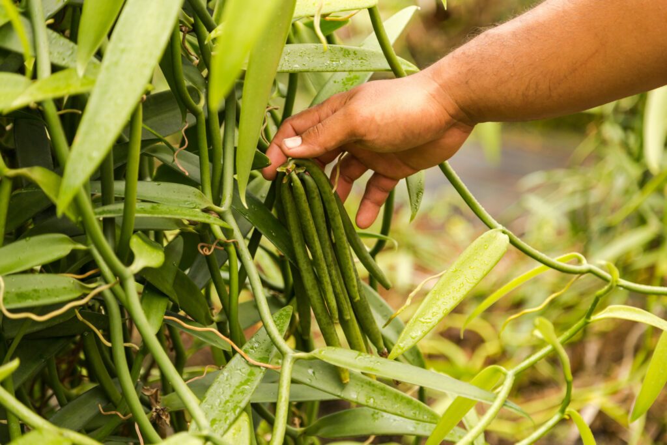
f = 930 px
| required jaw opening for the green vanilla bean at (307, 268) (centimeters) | 1.2 |
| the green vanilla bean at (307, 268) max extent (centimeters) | 15.3 |
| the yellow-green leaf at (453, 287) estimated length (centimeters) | 14.9 |
